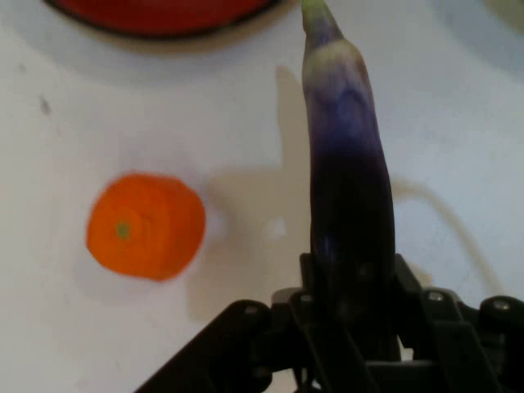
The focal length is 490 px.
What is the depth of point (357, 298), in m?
0.149
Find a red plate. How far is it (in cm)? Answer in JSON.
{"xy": [164, 15], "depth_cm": 29.4}
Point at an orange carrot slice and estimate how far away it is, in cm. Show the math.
Location: (147, 225)
Endpoints: (89, 215), (202, 235)
Size in pixels = √((202 − 89)² + (235 − 215)²) = 115 px
Actual size ≈ 6.7 cm
Distance from the camera = focal length × actual size / size in pixels = 490 × 6.7 / 115 = 28.5 cm
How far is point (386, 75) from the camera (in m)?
0.291
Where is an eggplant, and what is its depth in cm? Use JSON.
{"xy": [347, 205], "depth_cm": 15.1}
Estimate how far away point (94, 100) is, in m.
0.321
